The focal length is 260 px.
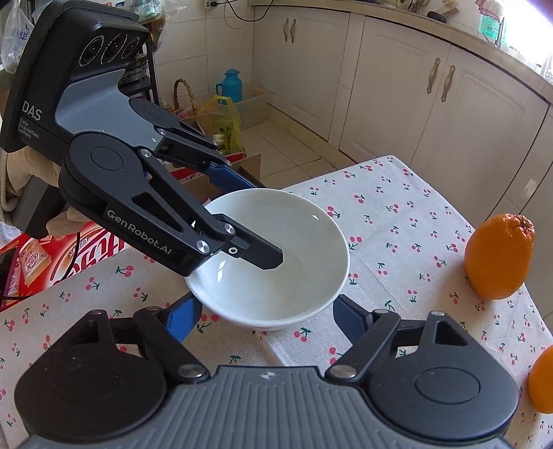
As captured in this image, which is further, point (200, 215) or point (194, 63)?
point (194, 63)

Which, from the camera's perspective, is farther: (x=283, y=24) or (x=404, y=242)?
(x=283, y=24)

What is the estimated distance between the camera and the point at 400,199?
0.281 metres

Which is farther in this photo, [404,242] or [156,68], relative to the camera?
[156,68]

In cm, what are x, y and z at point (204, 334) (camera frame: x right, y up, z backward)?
(-4.6, -7.0, -17.4)

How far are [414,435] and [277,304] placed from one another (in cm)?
13.6

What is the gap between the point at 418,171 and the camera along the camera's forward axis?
2.781ft

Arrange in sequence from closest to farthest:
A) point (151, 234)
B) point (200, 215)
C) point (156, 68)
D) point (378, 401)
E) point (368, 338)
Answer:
point (378, 401) < point (368, 338) < point (151, 234) < point (200, 215) < point (156, 68)

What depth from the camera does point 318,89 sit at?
1.104m

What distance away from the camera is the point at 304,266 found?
0.572 ft

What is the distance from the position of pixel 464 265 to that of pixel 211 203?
0.879ft

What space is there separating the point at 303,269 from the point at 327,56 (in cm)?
116.9

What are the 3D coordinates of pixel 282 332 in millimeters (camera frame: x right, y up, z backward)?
(11, -70, -179)

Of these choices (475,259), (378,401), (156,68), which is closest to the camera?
(378,401)

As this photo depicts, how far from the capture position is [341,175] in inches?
11.91

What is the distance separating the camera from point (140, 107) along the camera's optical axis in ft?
0.498

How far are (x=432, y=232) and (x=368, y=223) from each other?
85mm

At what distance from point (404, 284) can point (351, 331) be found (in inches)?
5.18

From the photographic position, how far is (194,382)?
0.174ft

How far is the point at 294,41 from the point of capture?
1046 millimetres

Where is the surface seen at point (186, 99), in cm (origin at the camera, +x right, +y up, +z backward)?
(-47.9, 80.1, -129.5)

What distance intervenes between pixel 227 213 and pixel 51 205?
0.135m

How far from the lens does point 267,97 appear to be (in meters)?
1.443
